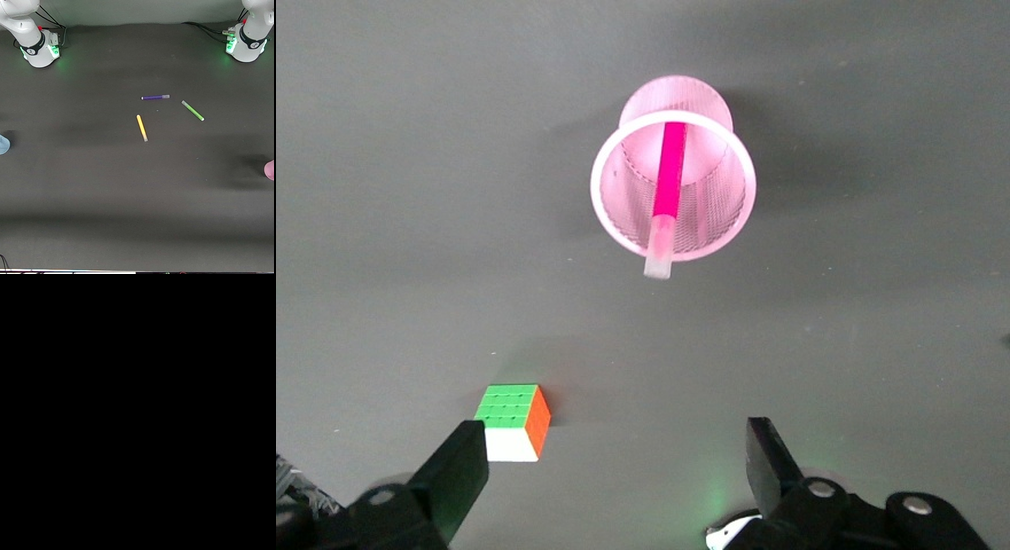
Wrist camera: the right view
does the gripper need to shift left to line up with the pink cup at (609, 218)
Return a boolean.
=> True
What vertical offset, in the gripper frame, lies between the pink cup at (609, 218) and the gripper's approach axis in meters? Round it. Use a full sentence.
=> In end-effector coordinates, the vertical delta from the gripper's pointing axis to the pink cup at (609, 218) is 0.09 m up.
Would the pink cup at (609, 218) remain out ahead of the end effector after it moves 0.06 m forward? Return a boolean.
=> True
